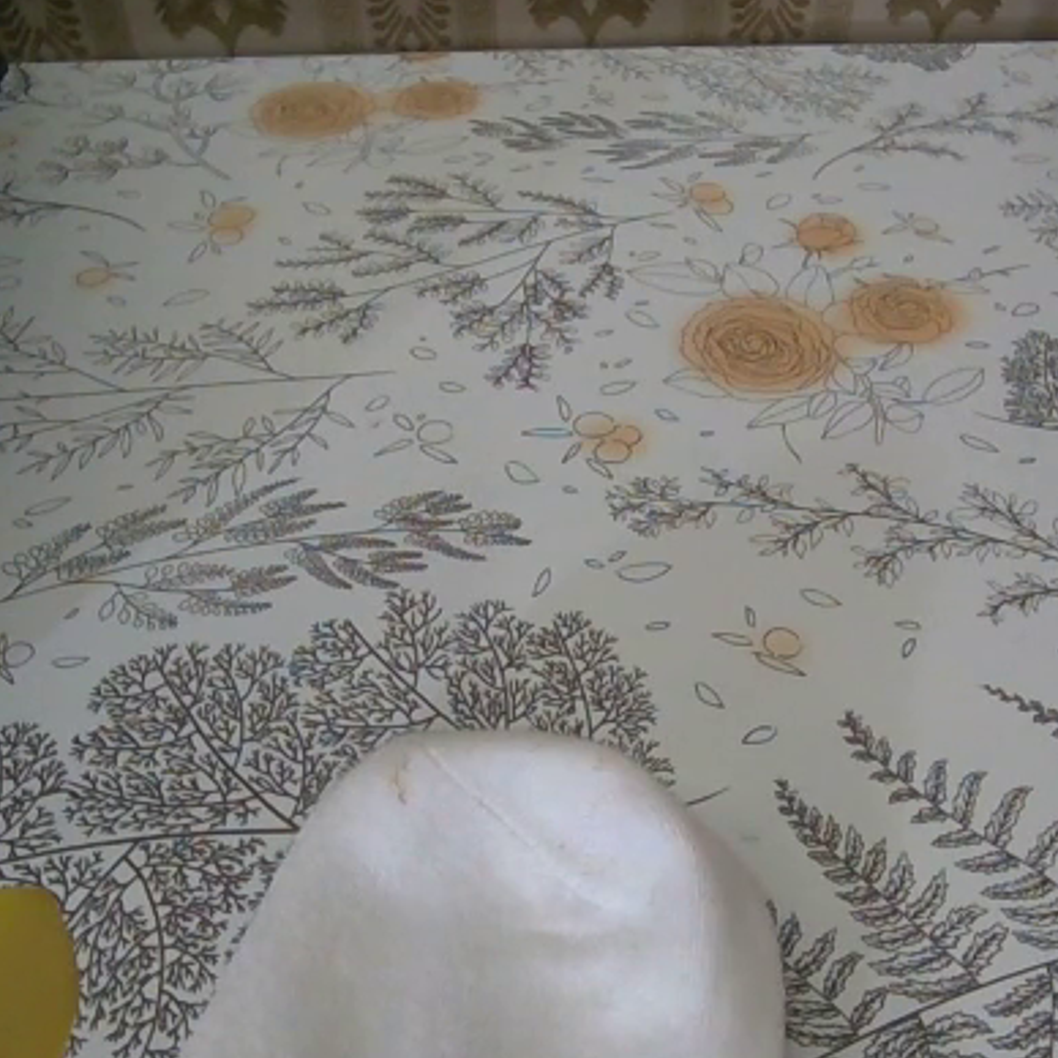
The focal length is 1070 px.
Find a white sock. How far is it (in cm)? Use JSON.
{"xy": [505, 972], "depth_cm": 16.6}
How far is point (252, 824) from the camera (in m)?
0.18
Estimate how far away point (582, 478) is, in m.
0.24
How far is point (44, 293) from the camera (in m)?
0.28
